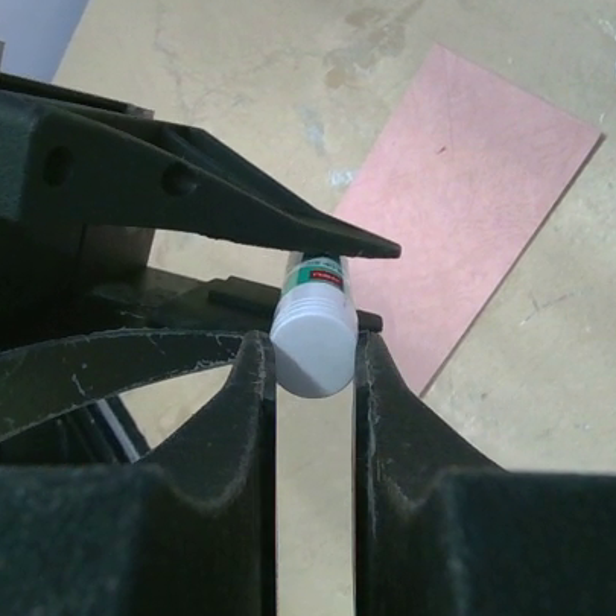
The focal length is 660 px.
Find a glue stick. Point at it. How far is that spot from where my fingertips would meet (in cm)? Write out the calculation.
Where the fingertips would meet: at (317, 393), depth ~ 14.8 cm
Glue stick: at (315, 317), depth ~ 13.8 cm
Ahead = object depth - fingertip depth = 13.8 - 14.8 = -1.0 cm
Right of the fingertips ~ 0.0 cm
Down from the fingertips ~ -1.8 cm
Distance = sqrt(ahead**2 + right**2 + down**2) = sqrt((-1.0)**2 + 0.0**2 + (-1.8)**2) = 2.1 cm
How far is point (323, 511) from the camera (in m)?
0.396
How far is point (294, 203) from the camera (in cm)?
20.3
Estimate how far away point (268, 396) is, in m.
0.126
